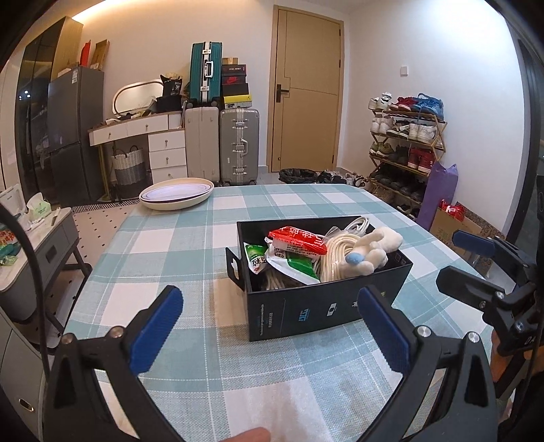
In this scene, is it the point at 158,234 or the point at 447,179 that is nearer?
the point at 158,234

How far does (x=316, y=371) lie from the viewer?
0.157 meters

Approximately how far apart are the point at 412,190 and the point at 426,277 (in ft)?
4.466

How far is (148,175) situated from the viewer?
175.1 centimetres

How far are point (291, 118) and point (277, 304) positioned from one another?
241.6 centimetres

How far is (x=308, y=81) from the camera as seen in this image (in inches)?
78.29

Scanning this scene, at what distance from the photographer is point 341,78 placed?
6.583 ft

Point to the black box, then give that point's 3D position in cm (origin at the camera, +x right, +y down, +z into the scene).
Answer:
(316, 309), at (4.2, 7.7, 17.8)

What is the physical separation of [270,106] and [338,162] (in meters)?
1.139

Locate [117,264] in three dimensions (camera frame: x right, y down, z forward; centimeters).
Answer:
(-24.6, 6.1, 26.3)

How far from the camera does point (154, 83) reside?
4.975ft

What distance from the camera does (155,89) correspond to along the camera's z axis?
154.8 cm

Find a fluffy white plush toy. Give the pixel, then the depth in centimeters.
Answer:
[372,250], 17.5 centimeters

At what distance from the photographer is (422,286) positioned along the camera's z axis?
253 millimetres

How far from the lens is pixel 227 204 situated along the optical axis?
18.97 inches

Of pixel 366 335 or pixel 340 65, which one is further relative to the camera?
pixel 340 65

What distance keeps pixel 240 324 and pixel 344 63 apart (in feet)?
9.454

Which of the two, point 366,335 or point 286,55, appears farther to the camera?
point 286,55

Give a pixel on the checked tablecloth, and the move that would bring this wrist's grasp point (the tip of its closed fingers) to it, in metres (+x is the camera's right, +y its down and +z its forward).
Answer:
(177, 245), offset (-0.157, -0.002, 0.195)

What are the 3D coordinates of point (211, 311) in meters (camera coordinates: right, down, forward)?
(-0.067, 0.097, 0.216)
